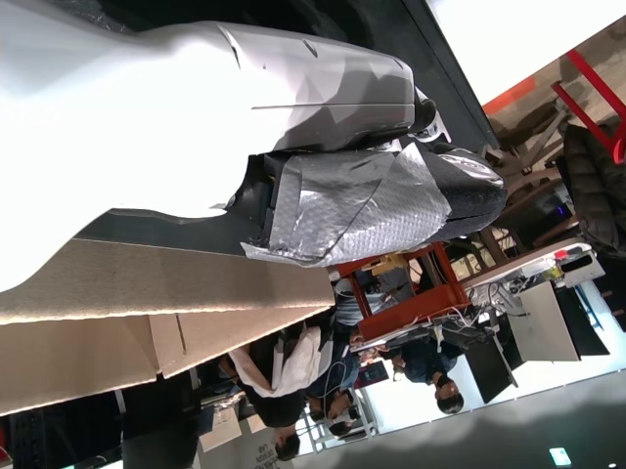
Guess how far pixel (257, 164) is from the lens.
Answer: 9.2 cm
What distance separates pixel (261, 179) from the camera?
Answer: 9.3 cm
